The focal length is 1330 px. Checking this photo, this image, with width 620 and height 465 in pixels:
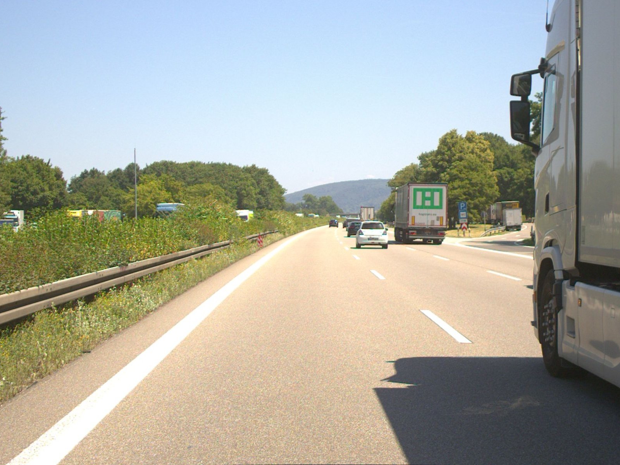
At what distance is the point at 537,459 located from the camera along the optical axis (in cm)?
847

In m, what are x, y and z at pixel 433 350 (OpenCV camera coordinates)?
(1.44, 1.37, 15.53)

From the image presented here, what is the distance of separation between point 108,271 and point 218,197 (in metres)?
35.0

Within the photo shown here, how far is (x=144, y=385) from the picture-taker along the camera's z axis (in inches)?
476

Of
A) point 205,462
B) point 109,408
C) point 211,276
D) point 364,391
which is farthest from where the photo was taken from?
point 211,276

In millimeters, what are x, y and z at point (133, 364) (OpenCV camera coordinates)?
(-1827, 1355, 13761)

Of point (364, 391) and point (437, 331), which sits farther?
point (437, 331)

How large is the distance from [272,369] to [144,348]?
2.45m

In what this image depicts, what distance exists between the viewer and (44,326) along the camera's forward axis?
48.6 feet

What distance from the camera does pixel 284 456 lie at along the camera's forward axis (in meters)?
8.66

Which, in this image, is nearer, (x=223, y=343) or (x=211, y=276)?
(x=223, y=343)

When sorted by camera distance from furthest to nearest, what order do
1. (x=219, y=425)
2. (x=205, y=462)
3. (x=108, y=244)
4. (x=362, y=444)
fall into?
(x=108, y=244)
(x=219, y=425)
(x=362, y=444)
(x=205, y=462)

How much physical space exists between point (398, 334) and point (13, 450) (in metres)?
9.24

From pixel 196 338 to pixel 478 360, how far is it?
410 cm

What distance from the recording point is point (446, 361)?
14.3 metres

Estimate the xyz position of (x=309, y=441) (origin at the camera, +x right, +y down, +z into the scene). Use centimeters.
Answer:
(-1, 142, 910)

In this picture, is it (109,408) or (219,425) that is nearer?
(219,425)

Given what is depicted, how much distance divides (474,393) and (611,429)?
2.11m

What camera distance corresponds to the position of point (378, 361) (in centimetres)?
1426

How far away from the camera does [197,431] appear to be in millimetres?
9613

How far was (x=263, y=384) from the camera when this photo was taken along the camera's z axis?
12.3 m

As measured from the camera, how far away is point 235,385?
1208 centimetres

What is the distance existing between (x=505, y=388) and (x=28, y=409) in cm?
428
